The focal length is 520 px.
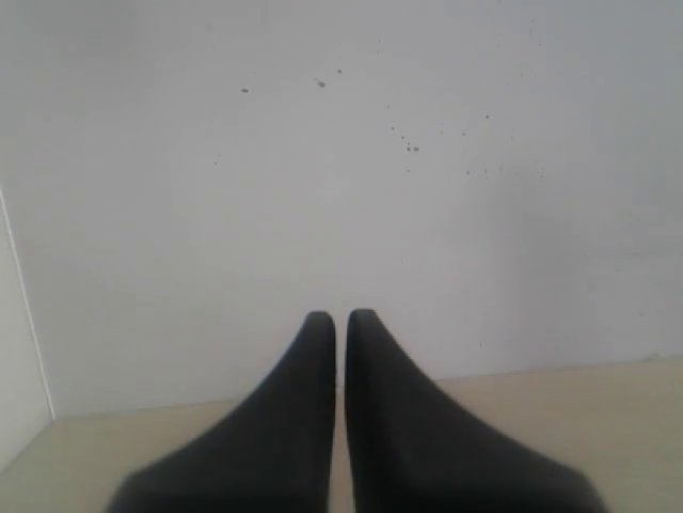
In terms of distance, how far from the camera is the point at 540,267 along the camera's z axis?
66.0 cm

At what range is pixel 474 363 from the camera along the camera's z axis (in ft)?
2.264

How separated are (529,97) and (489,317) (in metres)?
0.274

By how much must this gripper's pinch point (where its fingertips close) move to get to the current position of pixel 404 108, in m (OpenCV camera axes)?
(0.073, -0.174, 0.483)

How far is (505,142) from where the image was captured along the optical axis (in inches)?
24.24

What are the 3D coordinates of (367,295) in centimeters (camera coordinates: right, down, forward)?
(3.5, 7.9, 65.9)

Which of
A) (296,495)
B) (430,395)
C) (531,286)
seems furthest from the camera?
(531,286)

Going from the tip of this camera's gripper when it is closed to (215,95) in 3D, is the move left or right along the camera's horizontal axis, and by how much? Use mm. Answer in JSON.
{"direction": "left", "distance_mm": 142}

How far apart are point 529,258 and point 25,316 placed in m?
0.627

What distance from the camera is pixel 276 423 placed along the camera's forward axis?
6.9 cm

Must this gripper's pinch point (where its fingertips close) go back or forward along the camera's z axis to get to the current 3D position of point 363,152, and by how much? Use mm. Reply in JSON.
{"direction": "forward", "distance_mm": 493}

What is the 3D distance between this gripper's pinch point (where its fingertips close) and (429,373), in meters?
0.605

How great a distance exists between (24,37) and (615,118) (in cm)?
66.5

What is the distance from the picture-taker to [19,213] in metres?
0.624

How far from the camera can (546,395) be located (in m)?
0.641

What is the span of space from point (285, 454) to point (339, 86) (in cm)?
56.7

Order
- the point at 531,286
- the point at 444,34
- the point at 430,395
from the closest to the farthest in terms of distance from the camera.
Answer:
the point at 430,395 → the point at 444,34 → the point at 531,286

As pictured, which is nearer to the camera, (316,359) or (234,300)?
(316,359)

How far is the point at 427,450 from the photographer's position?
0.204 feet

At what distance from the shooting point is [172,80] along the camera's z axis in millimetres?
589

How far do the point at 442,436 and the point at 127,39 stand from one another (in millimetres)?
613

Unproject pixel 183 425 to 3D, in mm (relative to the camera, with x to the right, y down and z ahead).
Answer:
(-200, 247, 675)

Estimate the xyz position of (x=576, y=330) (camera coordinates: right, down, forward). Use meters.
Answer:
(0.303, 0.126, 0.678)

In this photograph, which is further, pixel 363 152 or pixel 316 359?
pixel 363 152

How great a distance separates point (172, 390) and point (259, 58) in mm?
434

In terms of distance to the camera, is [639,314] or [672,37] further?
[639,314]

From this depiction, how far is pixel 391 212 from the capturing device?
63.2cm
